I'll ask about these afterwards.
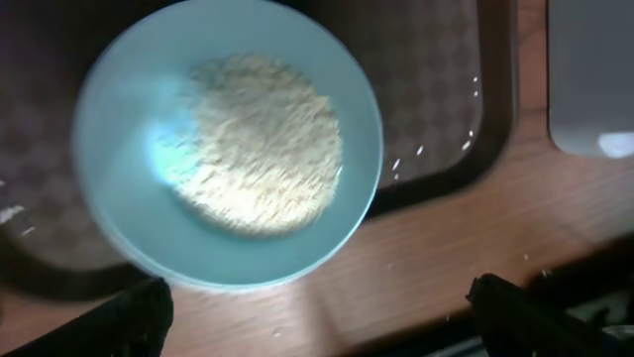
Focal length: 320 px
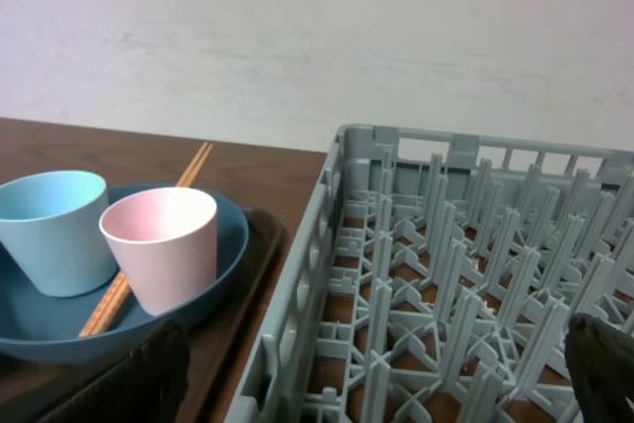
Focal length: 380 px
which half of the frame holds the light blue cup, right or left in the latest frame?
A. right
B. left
B
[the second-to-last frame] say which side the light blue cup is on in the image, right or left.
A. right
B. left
B
